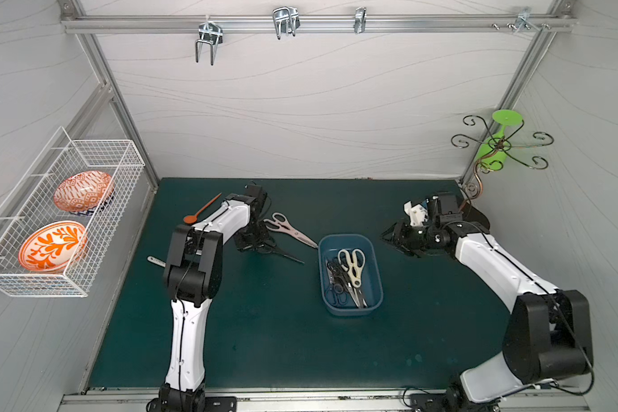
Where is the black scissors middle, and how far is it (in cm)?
(268, 245), 105.2 cm
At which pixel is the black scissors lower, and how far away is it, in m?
(346, 283), 0.943 m
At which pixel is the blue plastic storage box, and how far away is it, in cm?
(350, 275), 96.2 cm
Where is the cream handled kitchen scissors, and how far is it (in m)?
(353, 263), 0.982 m
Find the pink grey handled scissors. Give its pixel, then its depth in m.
(278, 221), 1.112 m
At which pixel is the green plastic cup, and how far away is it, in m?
(492, 151), 0.875 m
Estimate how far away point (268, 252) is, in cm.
103.3
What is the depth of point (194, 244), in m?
0.64
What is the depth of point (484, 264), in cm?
57.0
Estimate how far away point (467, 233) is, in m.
0.64
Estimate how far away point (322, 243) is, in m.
0.99
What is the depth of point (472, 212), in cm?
111.3
